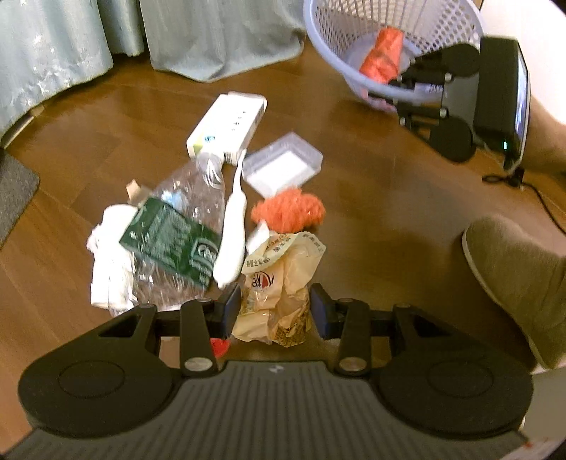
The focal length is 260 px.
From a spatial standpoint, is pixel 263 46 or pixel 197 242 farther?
pixel 263 46

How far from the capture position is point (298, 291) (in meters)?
0.147

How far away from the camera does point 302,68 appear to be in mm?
458

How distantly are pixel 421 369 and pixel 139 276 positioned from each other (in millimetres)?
218

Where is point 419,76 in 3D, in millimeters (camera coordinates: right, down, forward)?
(151, -157, 215)

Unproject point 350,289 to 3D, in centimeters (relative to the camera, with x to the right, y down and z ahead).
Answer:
(7.4, 6.2, 24.9)

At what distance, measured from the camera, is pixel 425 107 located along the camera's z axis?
0.701ft

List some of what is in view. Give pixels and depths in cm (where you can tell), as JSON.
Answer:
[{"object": "orange wad", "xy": [382, 53], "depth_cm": 31.9}, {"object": "small red cap", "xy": [219, 347]}, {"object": "crumpled beige printed wrapper", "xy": [279, 282], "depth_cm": 14.7}, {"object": "green label", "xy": [172, 240], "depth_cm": 22.6}]

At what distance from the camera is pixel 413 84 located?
230mm

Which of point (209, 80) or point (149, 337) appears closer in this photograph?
point (149, 337)

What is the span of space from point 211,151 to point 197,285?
165 millimetres

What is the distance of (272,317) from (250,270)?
30 millimetres

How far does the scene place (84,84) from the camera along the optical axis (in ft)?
1.516

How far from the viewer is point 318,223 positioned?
263 millimetres

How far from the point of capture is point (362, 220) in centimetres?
28.8

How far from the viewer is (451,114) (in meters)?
0.186

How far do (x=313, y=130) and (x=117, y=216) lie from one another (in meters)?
0.280

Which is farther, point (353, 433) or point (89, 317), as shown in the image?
point (89, 317)
